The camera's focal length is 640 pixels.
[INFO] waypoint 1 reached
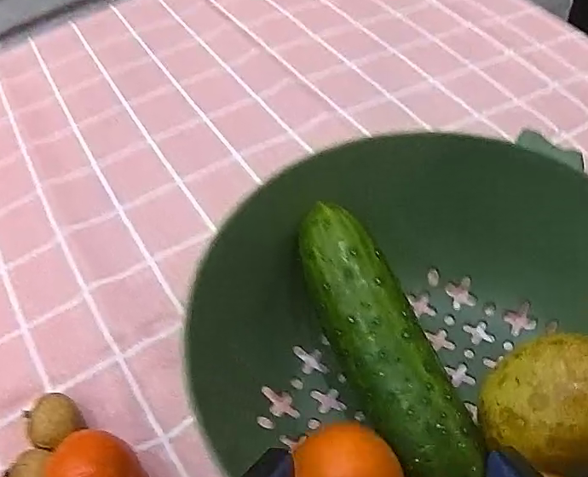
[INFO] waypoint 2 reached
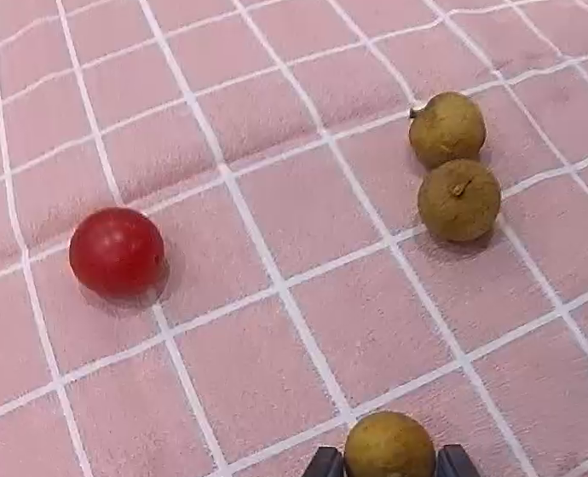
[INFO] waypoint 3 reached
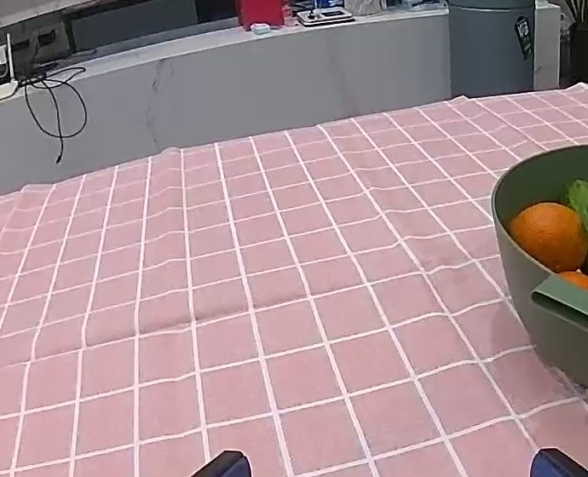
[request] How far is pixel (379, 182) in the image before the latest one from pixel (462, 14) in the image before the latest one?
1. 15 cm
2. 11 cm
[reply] 2
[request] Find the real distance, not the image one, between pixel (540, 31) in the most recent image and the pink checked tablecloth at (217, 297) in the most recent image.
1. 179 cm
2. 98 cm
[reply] 1
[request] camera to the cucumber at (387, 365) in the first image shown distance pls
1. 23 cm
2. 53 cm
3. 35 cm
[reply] 1
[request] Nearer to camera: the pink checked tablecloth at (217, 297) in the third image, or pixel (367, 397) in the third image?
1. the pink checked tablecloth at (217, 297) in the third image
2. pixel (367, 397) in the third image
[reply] 2
